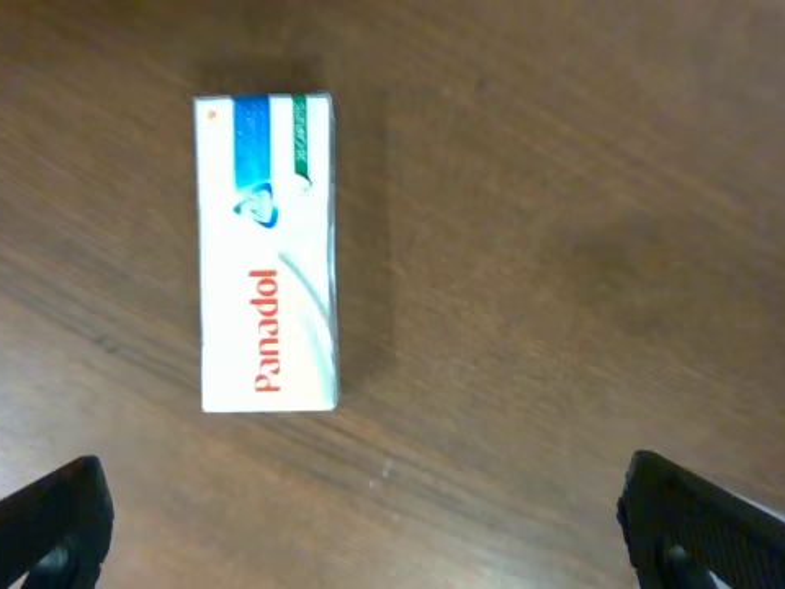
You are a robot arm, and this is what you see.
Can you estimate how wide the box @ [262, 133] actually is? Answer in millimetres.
50

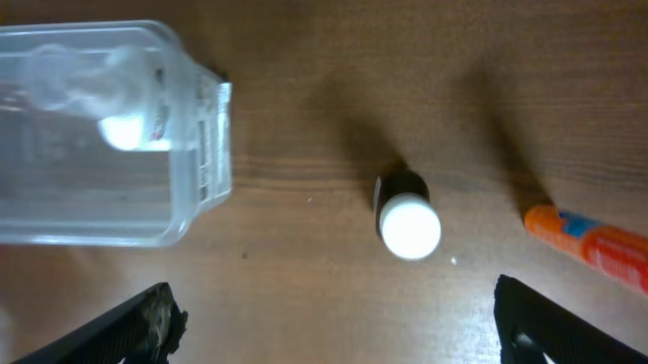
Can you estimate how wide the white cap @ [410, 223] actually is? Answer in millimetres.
29

